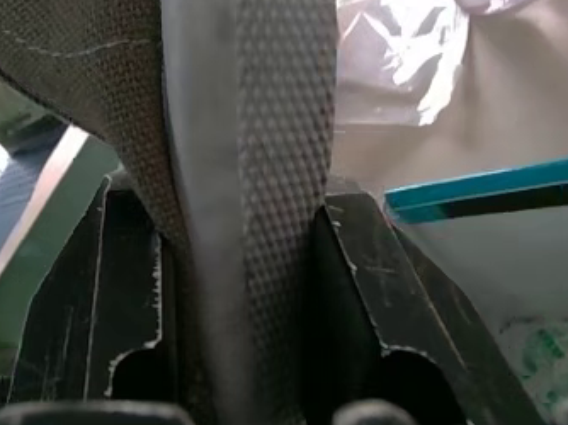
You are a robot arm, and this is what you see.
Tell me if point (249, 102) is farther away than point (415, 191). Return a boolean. false
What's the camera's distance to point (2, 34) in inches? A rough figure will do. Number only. 3
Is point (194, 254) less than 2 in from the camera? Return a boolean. false
